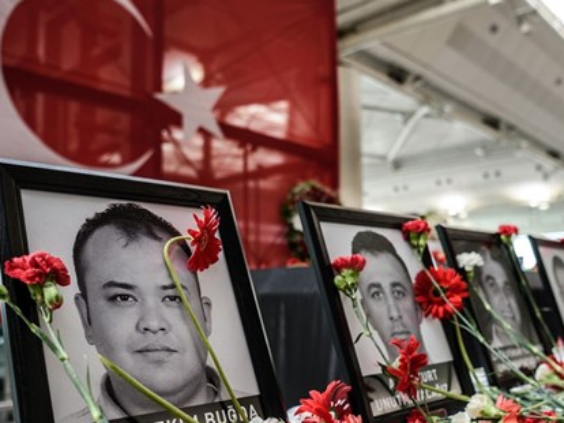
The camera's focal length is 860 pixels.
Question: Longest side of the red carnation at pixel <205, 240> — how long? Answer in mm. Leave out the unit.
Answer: 61

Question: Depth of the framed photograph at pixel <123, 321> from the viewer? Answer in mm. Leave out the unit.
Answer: 801

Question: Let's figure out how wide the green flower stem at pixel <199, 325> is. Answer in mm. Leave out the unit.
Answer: 6

